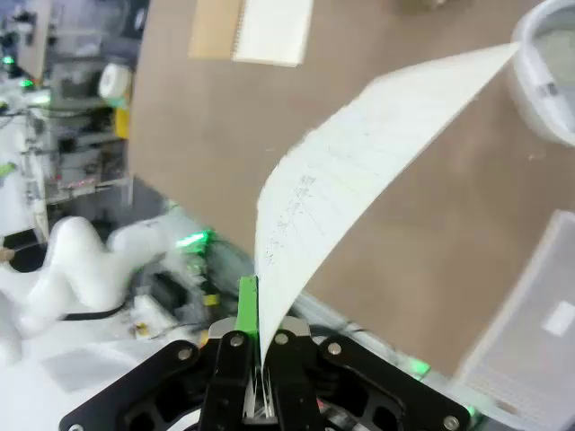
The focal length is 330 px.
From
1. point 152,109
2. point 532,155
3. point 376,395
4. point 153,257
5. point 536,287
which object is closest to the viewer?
point 376,395

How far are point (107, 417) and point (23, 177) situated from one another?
250.6 cm

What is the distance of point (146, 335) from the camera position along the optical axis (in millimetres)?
1225

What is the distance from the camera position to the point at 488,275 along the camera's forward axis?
38.6cm

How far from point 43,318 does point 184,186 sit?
0.502 metres

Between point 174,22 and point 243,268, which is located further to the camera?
point 243,268

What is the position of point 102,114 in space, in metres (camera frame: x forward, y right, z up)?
(2.071, -1.379, 0.810)

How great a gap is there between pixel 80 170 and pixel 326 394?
8.538 feet

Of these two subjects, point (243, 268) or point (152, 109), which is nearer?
point (152, 109)

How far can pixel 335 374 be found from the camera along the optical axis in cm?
9.5

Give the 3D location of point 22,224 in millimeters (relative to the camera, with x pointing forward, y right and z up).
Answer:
(1718, -1834, -5)

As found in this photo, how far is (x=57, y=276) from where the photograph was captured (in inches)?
25.29

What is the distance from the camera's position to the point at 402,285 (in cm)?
46.6

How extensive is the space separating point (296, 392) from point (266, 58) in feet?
1.734

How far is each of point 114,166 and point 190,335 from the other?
1873 millimetres

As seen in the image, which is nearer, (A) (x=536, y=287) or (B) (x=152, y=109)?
(A) (x=536, y=287)

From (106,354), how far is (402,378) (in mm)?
1152

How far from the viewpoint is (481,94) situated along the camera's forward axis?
0.333 m

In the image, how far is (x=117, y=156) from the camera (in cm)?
232.2

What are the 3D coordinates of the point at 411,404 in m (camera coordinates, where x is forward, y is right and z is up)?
(0.076, 0.034, -0.050)

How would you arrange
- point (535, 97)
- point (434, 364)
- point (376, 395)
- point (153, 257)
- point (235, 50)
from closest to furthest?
1. point (376, 395)
2. point (535, 97)
3. point (434, 364)
4. point (235, 50)
5. point (153, 257)

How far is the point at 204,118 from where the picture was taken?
2.020ft

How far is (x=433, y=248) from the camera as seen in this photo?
42.5cm
